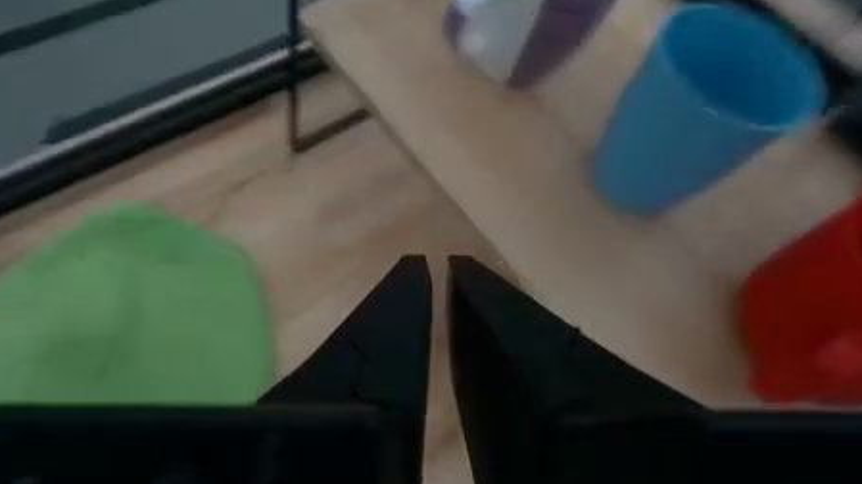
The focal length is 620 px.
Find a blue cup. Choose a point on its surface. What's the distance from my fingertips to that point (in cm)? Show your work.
Where the fingertips would meet: at (442, 291), depth: about 11.0 cm
Blue cup: at (722, 91), depth: about 32.3 cm
Forward = object depth - fingertip depth = 32.3 - 11.0 = 21.3 cm
Right of the fingertips: about 16.6 cm
Down from the fingertips: about -6.7 cm
Straight-line distance = sqrt(forward^2 + right^2 + down^2) = sqrt(21.3^2 + 16.6^2 + (-6.7)^2) = 27.8 cm
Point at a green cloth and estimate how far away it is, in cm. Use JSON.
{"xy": [121, 321], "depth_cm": 40.9}
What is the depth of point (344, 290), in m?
0.459
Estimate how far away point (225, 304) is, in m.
0.429
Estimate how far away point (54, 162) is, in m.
0.460
